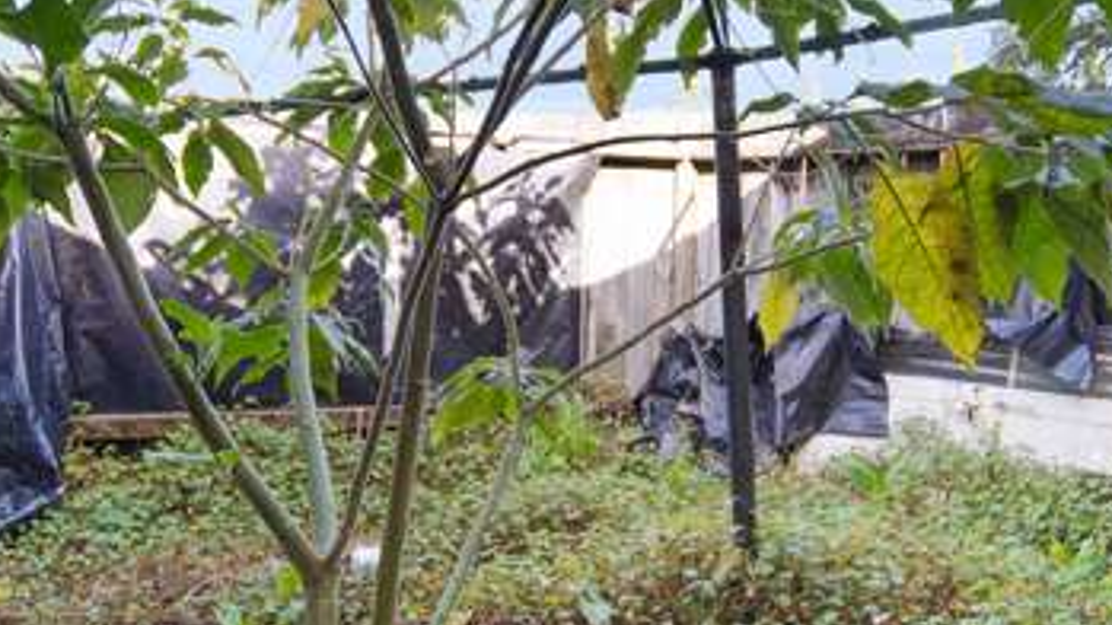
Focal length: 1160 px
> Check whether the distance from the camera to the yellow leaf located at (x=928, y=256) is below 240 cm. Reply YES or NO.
YES
